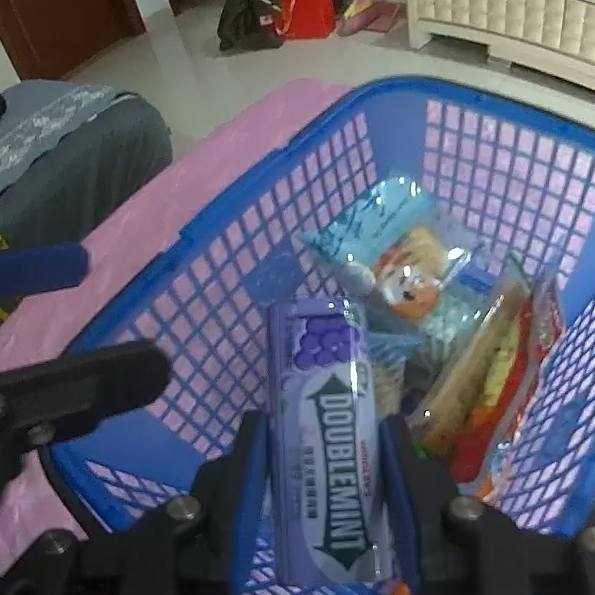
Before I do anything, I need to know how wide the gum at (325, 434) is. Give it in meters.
0.028 m

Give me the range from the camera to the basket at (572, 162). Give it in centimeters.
19.5 cm

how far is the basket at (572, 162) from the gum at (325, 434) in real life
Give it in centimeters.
19.1 cm

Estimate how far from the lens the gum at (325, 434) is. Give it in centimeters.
10.8 cm

